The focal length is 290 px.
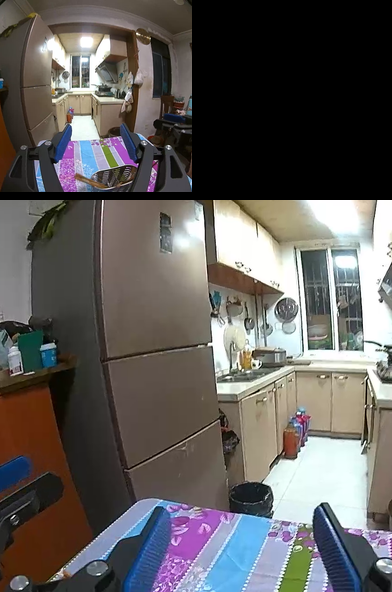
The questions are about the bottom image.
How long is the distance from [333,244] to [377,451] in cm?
265.6

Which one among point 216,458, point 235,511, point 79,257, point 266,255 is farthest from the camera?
point 266,255

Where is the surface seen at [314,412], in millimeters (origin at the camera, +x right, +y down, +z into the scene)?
(1254, 153, 2836)

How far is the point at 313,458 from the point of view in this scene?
241.1cm

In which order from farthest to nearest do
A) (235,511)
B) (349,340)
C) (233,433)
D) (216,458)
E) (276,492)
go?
(349,340)
(276,492)
(233,433)
(235,511)
(216,458)

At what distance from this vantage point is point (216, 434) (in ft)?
4.202

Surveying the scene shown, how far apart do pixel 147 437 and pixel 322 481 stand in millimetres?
1624

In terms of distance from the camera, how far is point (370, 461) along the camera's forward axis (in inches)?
62.05

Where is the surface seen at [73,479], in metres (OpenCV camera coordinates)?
(-0.550, 0.339, 1.127)

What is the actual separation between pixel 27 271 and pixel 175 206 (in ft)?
2.398

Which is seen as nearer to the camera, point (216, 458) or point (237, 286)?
point (216, 458)

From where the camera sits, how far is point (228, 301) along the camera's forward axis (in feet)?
8.897

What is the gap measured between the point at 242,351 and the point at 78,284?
2.208 metres

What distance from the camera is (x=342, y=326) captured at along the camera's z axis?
3.015 metres

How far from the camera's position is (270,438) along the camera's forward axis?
86.03 inches

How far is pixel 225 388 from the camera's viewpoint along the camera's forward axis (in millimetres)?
1945

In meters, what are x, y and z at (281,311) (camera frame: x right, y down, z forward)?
(0.976, -1.036, 3.194)

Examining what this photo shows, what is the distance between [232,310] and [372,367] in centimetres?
151.2

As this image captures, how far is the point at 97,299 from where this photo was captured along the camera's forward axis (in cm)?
80.2

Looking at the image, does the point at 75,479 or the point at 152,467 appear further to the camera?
the point at 75,479

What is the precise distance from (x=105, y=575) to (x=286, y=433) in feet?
8.458

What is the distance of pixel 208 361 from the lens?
1.224m

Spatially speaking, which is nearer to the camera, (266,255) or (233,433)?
(233,433)
